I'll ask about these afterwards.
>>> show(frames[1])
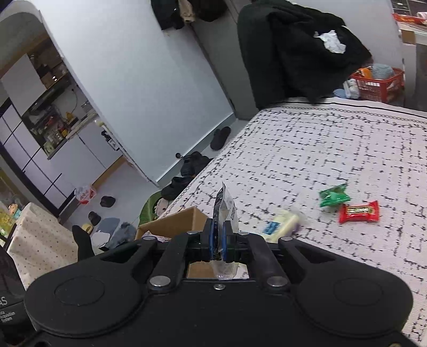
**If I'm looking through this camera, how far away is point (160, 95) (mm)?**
~1291 millimeters

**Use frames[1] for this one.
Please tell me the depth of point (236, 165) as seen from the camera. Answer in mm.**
~516 millimeters

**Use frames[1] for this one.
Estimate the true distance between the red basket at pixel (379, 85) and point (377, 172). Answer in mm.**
~292 millimeters

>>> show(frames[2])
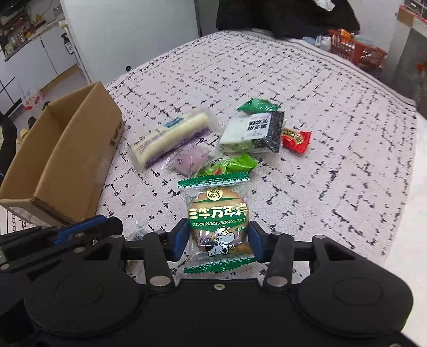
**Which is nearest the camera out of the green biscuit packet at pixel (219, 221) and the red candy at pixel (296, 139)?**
The green biscuit packet

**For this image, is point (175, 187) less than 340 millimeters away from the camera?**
Yes

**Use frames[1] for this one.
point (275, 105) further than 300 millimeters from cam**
Yes

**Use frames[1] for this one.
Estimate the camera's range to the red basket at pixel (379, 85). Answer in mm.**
~370 millimeters

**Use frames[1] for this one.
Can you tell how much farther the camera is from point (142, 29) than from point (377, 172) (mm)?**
~744 millimeters

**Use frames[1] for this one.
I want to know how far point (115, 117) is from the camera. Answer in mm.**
~1150 millimeters

